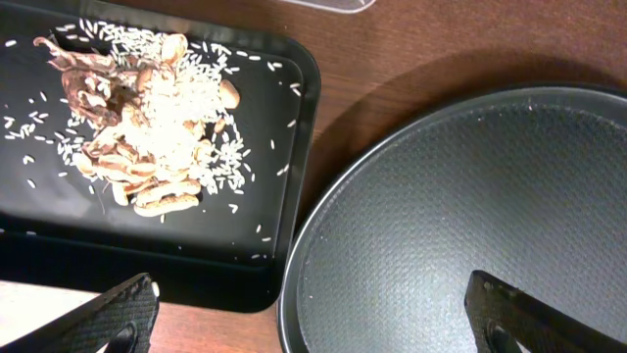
> If the hand keeps moving straight where it points, how far until the fingertips are level with the black rectangular tray near (79, 244)? Answer in a sentence.
In the gripper's forward direction, the gap from the tips to the black rectangular tray near (79, 244) measures 13.1cm.
> How far sideways must you move the gripper to be aligned with the black rectangular tray near (79, 244)? Answer in a sentence.
Relative to the jaws, the side-to-side position of the black rectangular tray near (79, 244) is 18.6cm left.
